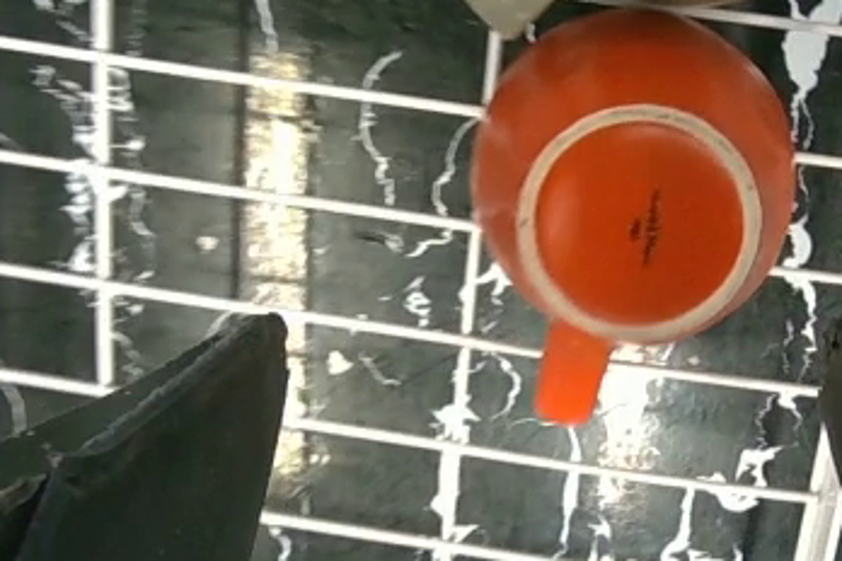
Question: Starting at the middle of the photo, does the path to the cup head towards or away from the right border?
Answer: Towards.

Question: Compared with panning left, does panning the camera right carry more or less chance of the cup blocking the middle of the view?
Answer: More.

